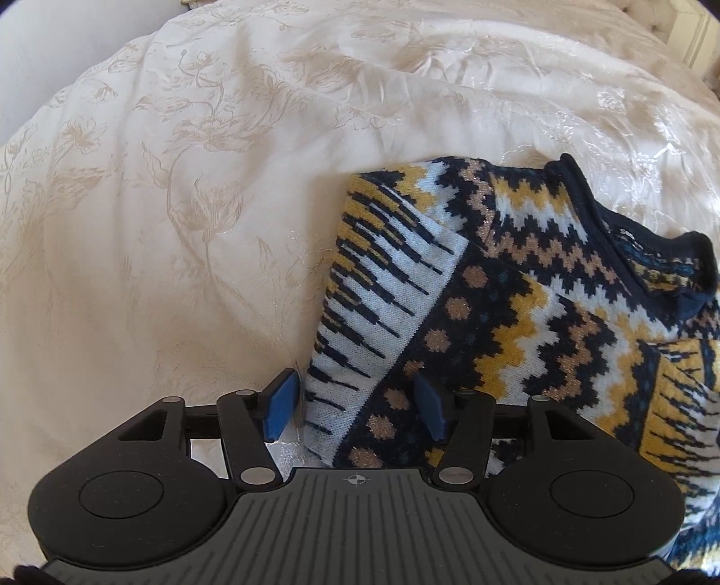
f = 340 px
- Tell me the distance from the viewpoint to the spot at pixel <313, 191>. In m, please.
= 0.185
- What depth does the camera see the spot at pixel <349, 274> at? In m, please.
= 0.159
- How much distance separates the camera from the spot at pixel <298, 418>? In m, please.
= 0.140
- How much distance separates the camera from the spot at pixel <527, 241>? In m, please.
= 0.177
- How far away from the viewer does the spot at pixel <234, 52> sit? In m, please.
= 0.285
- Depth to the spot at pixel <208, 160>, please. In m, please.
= 0.200
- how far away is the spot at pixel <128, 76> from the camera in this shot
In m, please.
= 0.259
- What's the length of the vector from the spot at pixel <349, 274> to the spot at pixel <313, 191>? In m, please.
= 0.060
